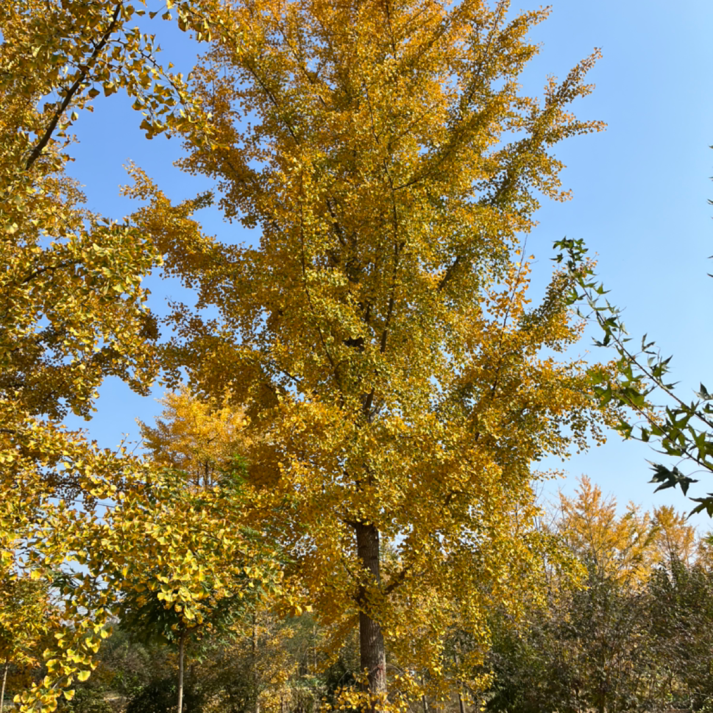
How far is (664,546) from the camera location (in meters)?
20.7

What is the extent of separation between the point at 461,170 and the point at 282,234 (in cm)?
266

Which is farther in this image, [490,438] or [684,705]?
[684,705]

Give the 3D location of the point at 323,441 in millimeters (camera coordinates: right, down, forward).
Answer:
(-333, 853, 4953)

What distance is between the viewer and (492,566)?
17.0 ft

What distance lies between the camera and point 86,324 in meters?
3.89

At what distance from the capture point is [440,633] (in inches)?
215

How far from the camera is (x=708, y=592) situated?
12312 millimetres

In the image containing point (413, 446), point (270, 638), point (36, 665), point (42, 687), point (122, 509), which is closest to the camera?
point (42, 687)

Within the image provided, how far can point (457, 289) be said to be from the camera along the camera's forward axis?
7.37 meters

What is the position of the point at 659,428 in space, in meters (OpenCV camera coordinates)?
(1.06, 0.25, 1.73)

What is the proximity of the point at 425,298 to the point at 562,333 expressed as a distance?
201 centimetres

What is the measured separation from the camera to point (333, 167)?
23.4ft

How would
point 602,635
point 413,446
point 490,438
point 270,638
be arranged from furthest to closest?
1. point 270,638
2. point 602,635
3. point 490,438
4. point 413,446

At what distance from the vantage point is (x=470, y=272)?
7430 mm

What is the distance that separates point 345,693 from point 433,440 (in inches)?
103

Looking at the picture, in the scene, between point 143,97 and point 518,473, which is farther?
point 518,473

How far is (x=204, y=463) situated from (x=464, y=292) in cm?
968

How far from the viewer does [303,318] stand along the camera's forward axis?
5.64m

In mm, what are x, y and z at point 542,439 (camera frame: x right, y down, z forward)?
(2361, 1058, 6281)

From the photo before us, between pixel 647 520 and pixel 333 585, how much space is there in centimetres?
2047

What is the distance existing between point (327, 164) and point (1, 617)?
6.13m
